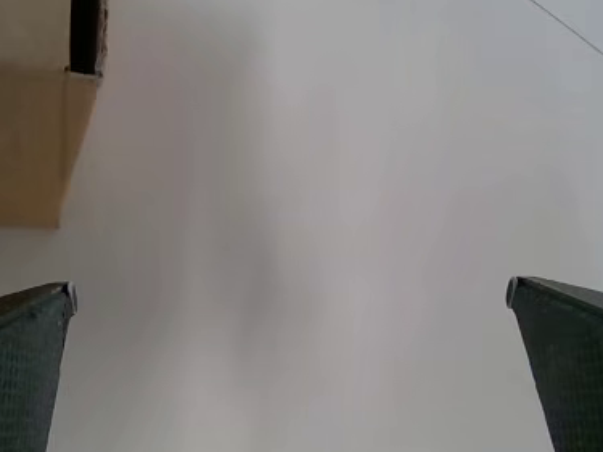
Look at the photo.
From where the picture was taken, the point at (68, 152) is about 16 cm away.
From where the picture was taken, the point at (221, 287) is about 20 cm away.
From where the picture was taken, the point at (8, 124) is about 15 cm away.
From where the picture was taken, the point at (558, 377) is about 9 cm away.
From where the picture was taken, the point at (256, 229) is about 22 cm away.
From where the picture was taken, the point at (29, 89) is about 14 cm away.
